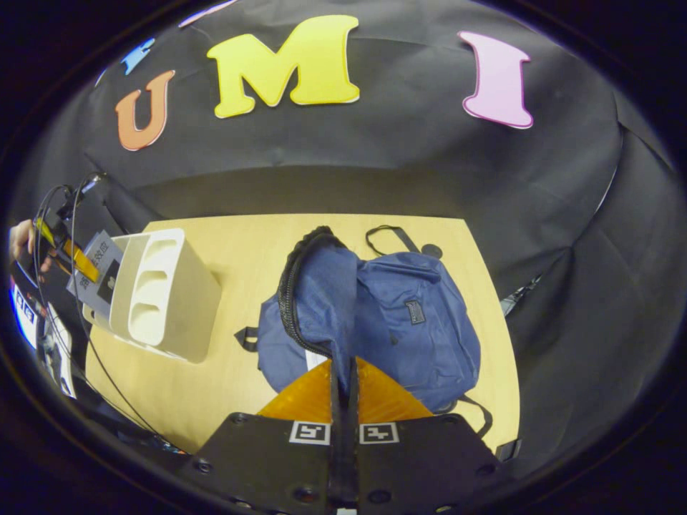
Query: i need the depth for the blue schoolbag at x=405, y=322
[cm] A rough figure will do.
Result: 38 cm
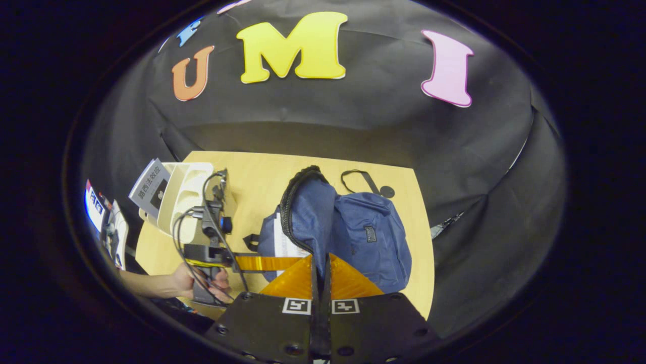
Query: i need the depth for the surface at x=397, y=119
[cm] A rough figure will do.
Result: 40 cm
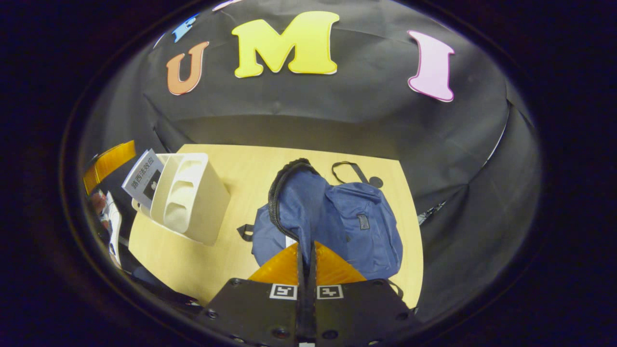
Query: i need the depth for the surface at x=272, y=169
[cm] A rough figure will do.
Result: 55 cm
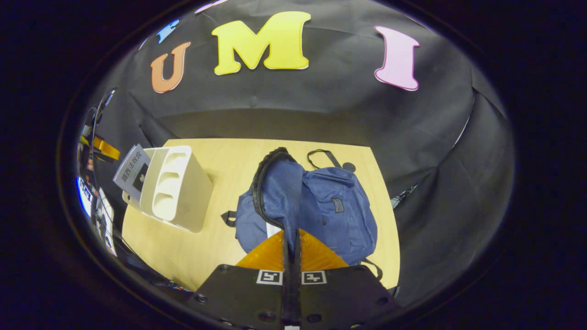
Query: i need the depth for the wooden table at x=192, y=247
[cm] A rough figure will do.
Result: 31 cm
